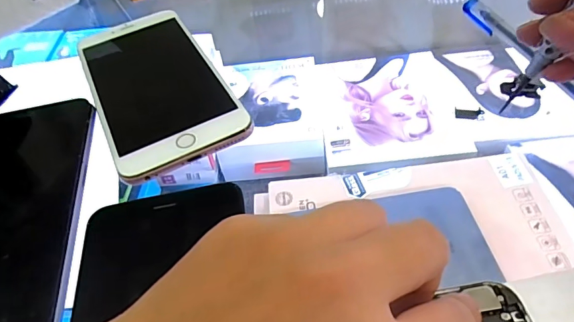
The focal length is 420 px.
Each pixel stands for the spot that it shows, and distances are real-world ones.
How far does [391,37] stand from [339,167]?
27.1 centimetres

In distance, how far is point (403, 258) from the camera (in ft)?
0.371

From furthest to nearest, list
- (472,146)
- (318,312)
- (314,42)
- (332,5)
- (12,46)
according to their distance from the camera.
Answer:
(332,5) > (314,42) > (12,46) > (472,146) > (318,312)

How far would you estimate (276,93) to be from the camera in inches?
22.94

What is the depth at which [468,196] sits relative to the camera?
0.428 meters

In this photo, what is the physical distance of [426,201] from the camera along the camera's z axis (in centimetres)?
43.2

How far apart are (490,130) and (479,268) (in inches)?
8.24

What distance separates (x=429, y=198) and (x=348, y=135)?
0.468 ft

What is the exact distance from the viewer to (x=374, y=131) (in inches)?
21.16

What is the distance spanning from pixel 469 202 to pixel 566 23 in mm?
289

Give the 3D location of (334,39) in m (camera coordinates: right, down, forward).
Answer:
(0.075, -0.195, 0.676)

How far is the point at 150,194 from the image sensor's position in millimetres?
480

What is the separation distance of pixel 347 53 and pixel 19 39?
1.511ft

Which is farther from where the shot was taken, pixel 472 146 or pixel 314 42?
pixel 314 42

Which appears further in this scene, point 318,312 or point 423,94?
point 423,94

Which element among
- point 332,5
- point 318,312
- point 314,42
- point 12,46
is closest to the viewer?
point 318,312

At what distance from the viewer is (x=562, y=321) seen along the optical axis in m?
0.157

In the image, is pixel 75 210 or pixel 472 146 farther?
pixel 472 146

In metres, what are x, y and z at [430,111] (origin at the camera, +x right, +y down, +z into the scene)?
(0.186, -0.064, 0.551)

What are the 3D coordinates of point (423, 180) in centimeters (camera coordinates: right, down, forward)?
(14.5, 2.0, 45.0)

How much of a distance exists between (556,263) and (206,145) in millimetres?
335

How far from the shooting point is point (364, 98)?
1.901ft

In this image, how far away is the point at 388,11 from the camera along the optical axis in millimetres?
717
